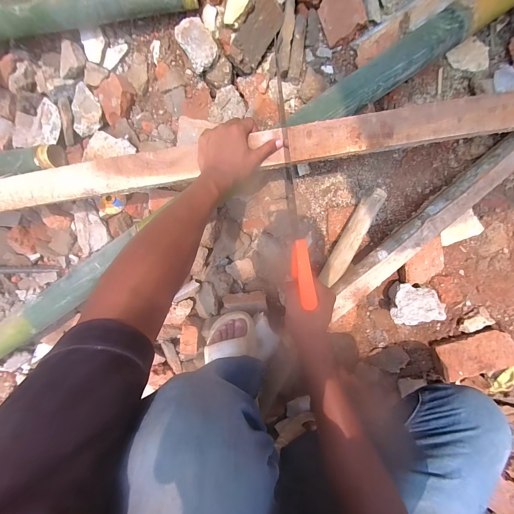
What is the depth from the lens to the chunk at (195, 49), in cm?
54.8
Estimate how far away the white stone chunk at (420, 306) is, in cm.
57.0
